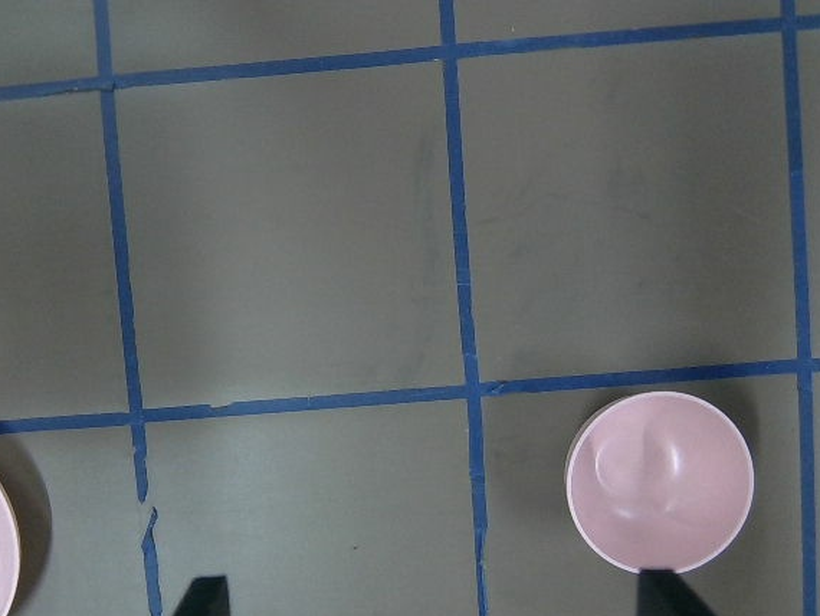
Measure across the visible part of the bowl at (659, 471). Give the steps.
Physical size ≈ 11.9 cm
Opposite edges: (566, 482), (753, 482)
Apparent size = 753 - 566 = 187 px
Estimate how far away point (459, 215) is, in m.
0.470
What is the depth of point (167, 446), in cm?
48.3
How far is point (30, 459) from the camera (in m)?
0.485
